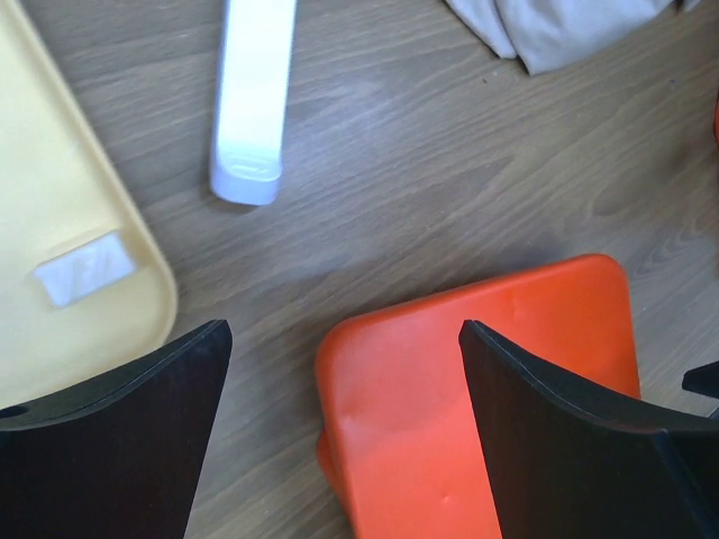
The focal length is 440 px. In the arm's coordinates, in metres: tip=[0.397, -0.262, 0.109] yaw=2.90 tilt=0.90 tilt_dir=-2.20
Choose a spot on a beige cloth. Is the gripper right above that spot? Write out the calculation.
Beige cloth: at (551, 34)
Going straight down, the gripper lands at: (275, 300)
Error right in the image ≈ 0.164 m
Error up in the image ≈ 0.156 m
Image right, in the arm's axes = (cos(yaw), sin(yaw)) = (cos(2.90), sin(2.90)) = (-0.971, 0.239)
Image up, in the arm's axes = (-sin(yaw), cos(yaw)) = (-0.239, -0.971)
Move = error right × image right + error up × image up = 0.164 × (-0.971, 0.239) + 0.156 × (-0.239, -0.971) = (-0.197, -0.112) m
Goal = tip + move = (0.397, -0.262) + (-0.197, -0.112) = (0.200, -0.374) m
Distance to move = √((-0.197)² + (-0.112)²) = 0.227 m
Lined up (within 0.02 m)? 0.227 ≥ 0.02, so no
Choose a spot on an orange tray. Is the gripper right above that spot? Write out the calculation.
Orange tray: at (400, 459)
Going straight down, the gripper lands at: (275, 300)
Error right in the image ≈ 0.040 m
Error up in the image ≈ -0.067 m
Image right, in the arm's axes = (cos(yaw), sin(yaw)) = (cos(2.90), sin(2.90)) = (-0.971, 0.239)
Image up, in the arm's axes = (-sin(yaw), cos(yaw)) = (-0.239, -0.971)
Move = error right × image right + error up × image up = 0.040 × (-0.971, 0.239) + (-0.067) × (-0.239, -0.971) = (-0.023, 0.075) m
Goal = tip + move = (0.397, -0.262) + (-0.023, 0.075) = (0.374, -0.187) m
Distance to move = √((-0.023)² + 0.075²) = 0.078 m
Lined up (within 0.02 m)? 0.078 ≥ 0.02, so no
